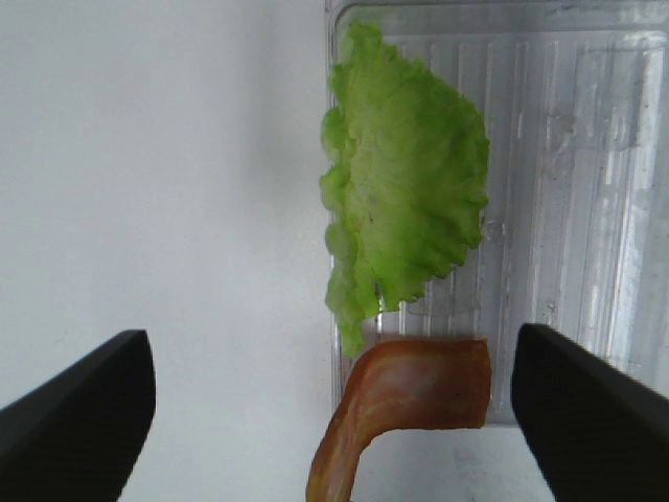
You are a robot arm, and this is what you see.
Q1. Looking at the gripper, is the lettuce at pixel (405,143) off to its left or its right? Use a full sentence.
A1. To bring the tool in line with the lettuce at pixel (405,143), nudge it right.

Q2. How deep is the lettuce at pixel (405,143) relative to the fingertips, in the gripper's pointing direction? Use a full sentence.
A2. Depth-wise, along the approach, the lettuce at pixel (405,143) lies in front of the fingers by 10.0 centimeters.

